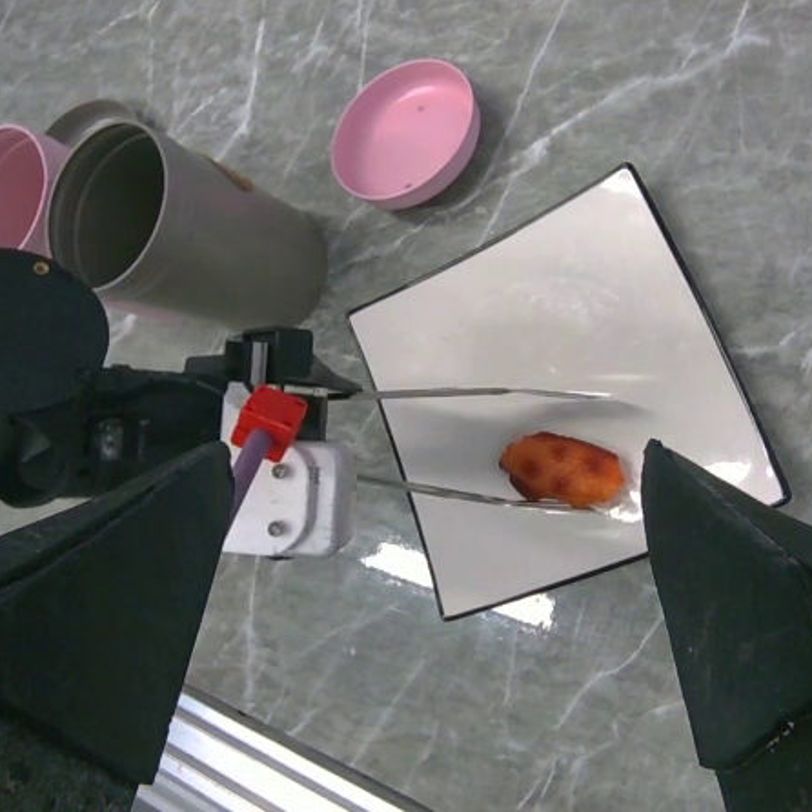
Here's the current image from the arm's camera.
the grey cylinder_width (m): 0.10
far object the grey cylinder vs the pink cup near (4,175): pink cup
